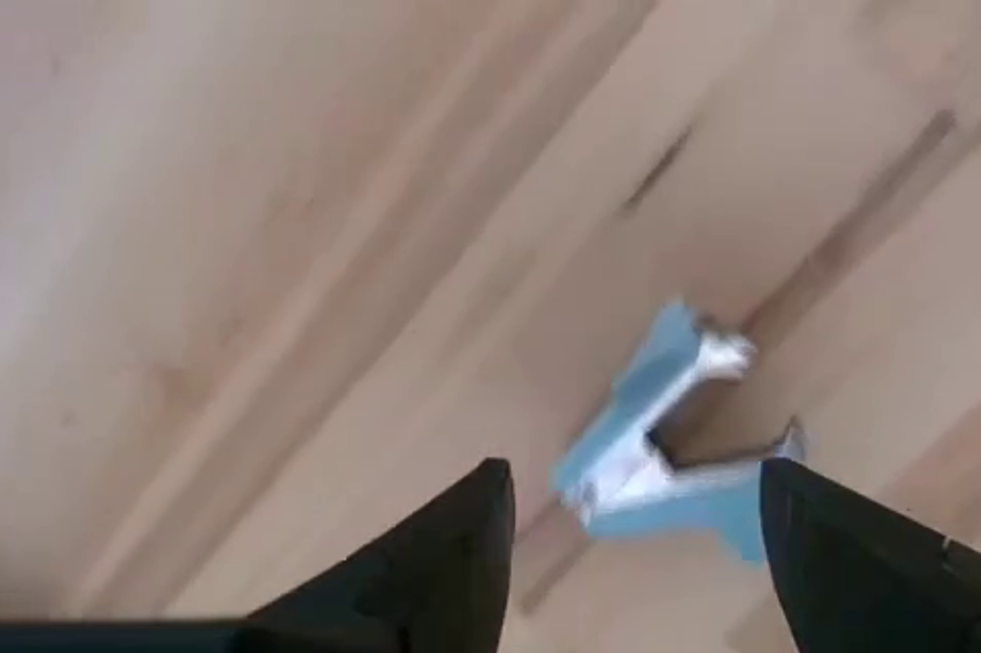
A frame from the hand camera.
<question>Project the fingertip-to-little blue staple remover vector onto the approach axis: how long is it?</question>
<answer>about 0.039 metres</answer>
